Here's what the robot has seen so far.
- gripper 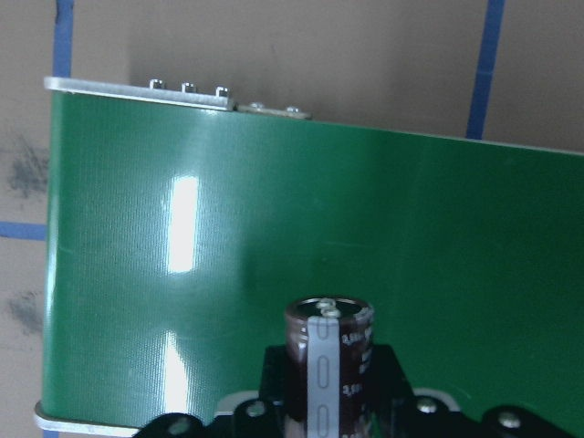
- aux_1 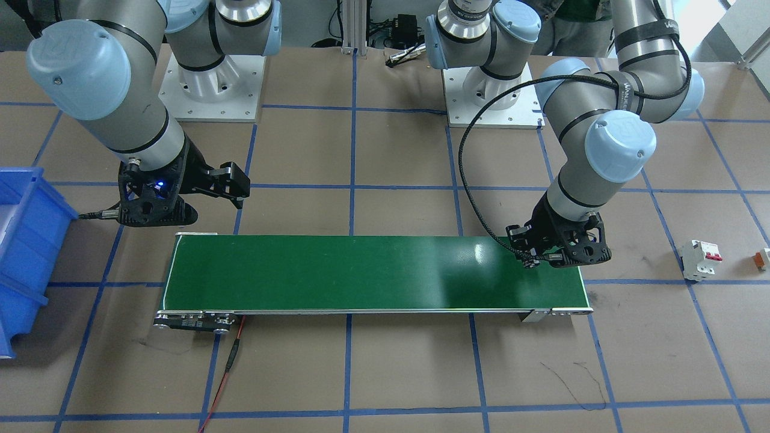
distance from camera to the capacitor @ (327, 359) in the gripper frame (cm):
13
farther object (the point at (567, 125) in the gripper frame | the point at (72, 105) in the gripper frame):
point at (567, 125) in the gripper frame
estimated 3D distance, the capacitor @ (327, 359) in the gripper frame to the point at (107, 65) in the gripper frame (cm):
21
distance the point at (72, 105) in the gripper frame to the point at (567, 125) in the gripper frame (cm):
27
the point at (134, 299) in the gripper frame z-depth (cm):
20
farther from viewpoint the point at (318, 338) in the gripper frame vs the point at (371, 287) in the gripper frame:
point at (371, 287) in the gripper frame
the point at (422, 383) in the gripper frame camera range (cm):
20
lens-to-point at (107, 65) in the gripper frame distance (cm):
25
